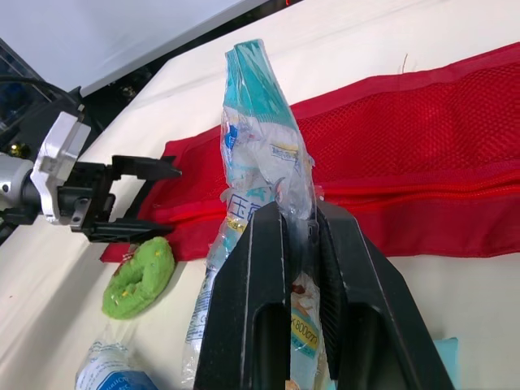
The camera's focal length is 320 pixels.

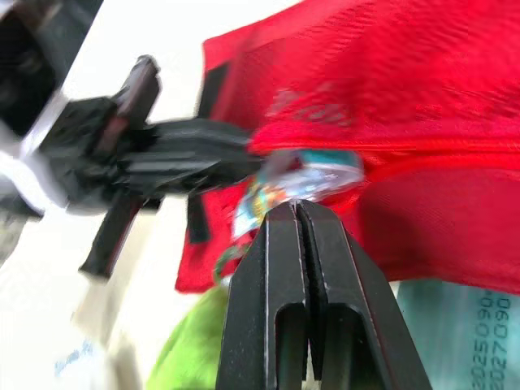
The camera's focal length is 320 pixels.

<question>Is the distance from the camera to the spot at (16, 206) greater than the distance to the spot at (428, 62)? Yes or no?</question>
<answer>Yes</answer>
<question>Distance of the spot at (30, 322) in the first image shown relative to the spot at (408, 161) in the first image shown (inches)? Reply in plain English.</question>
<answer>The real-world distance between the spot at (408, 161) in the first image shown and the spot at (30, 322) in the first image shown is approximately 15.7 inches.</answer>
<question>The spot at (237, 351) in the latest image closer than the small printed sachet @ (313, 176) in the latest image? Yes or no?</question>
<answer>Yes</answer>
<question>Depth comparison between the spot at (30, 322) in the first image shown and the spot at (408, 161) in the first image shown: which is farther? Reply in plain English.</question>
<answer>Of the spot at (30, 322) in the first image shown and the spot at (408, 161) in the first image shown, the more distant from the viewpoint is the spot at (30, 322) in the first image shown.</answer>
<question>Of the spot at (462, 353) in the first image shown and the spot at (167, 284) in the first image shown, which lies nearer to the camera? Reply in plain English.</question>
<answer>Of the spot at (462, 353) in the first image shown and the spot at (167, 284) in the first image shown, nearest the camera position is the spot at (462, 353) in the first image shown.</answer>
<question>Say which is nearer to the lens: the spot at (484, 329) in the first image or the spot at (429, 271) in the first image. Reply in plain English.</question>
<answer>In the comparison between the spot at (484, 329) in the first image and the spot at (429, 271) in the first image, the closer to the camera is the spot at (484, 329) in the first image.</answer>
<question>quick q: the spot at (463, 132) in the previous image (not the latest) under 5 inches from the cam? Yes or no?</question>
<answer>No</answer>
